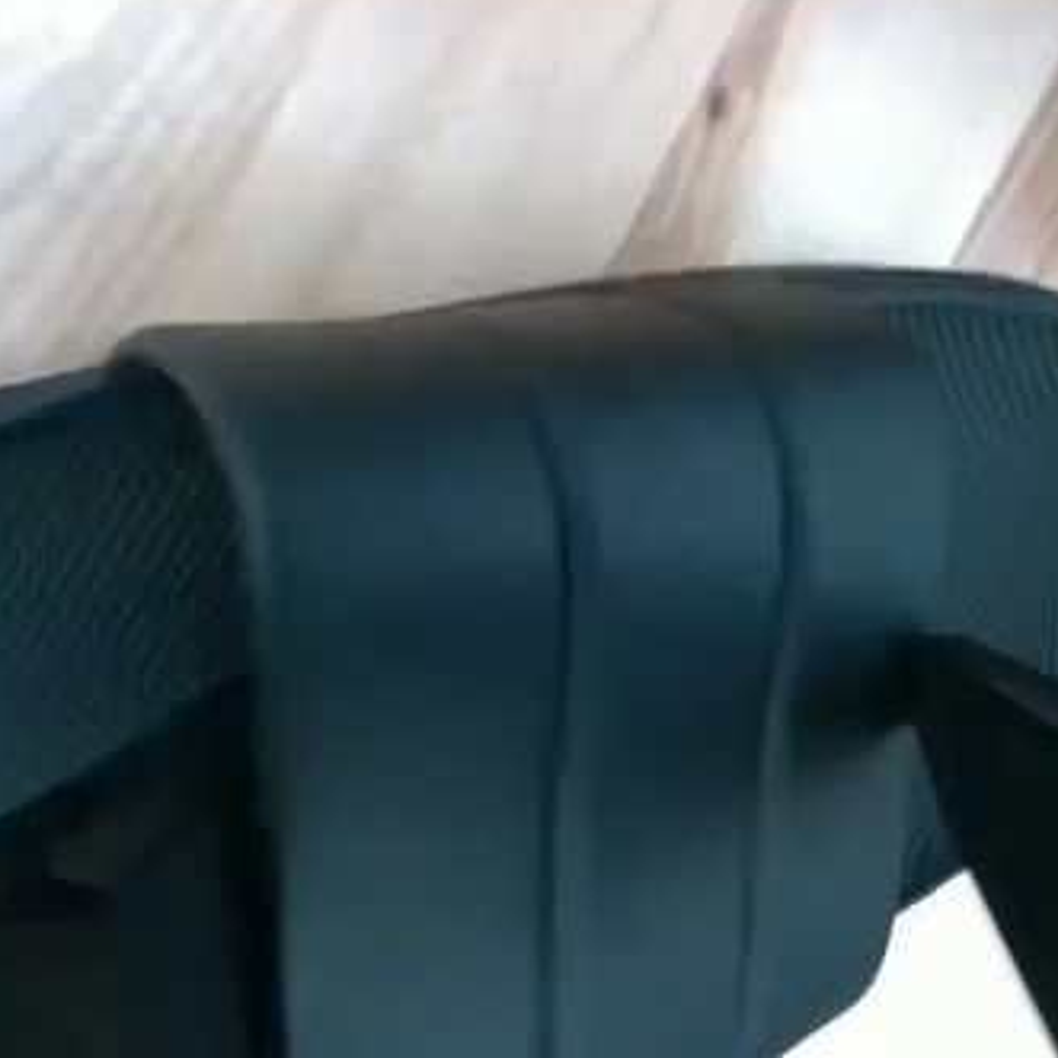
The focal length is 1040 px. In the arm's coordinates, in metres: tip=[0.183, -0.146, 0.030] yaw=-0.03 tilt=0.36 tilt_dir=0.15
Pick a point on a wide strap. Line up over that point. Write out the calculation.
Wide strap: at (560, 612)
Spot straight below the gripper: (632, 674)
Error right in the image ≈ -0.013 m
Error up in the image ≈ 0.014 m
Image right, in the arm's axes = (cos(yaw), sin(yaw)) = (cos(-0.03), sin(-0.03)) = (1.000, -0.030)
Image up, in the arm's axes = (-sin(yaw), cos(yaw)) = (0.030, 1.000)
Move = error right × image right + error up × image up = -0.013 × (1.000, -0.030) + 0.014 × (0.030, 1.000) = (-0.013, 0.014) m
Goal = tip + move = (0.183, -0.146) + (-0.013, 0.014) = (0.170, -0.132) m
Length of the move = √((-0.013)² + 0.014²) = 0.019 m
Lined up before moving (within 0.02 m)? 0.019 < 0.02, so yes
